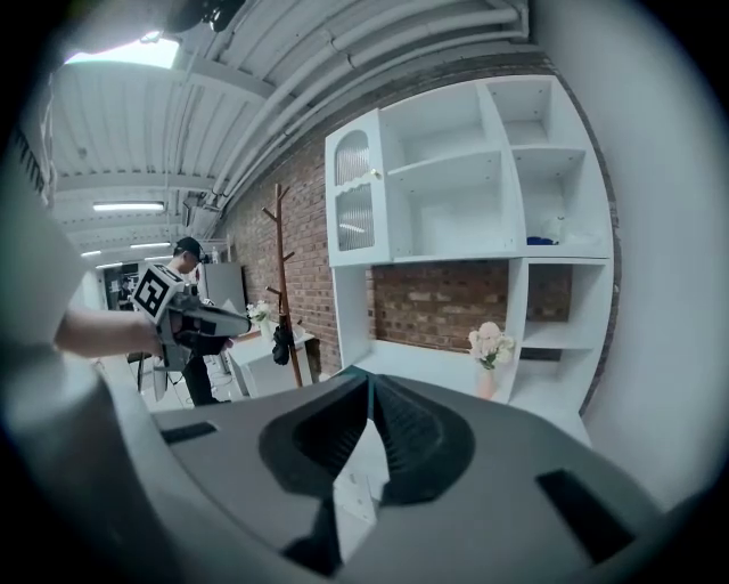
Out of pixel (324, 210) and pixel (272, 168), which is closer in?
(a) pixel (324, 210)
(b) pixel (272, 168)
a

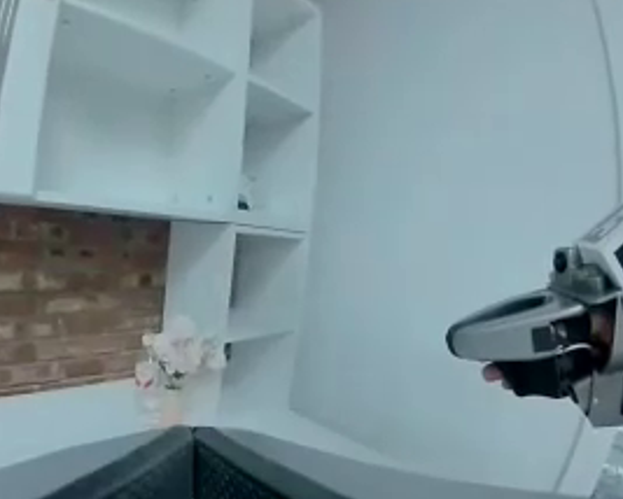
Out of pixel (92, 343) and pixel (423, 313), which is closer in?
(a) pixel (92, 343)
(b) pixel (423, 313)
a

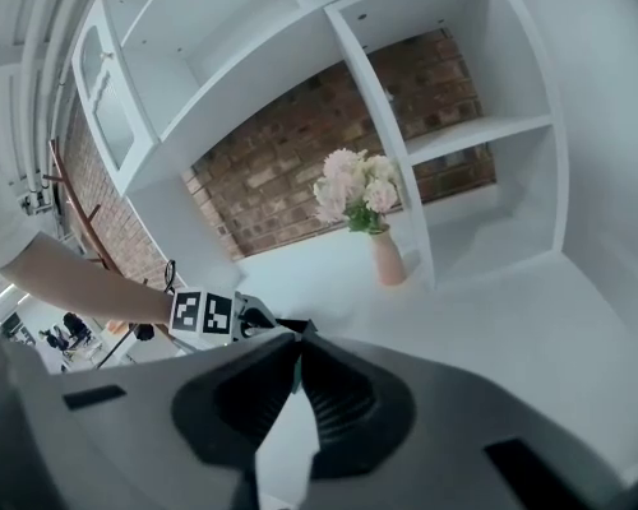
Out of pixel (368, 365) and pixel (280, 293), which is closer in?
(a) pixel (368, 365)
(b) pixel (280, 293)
a

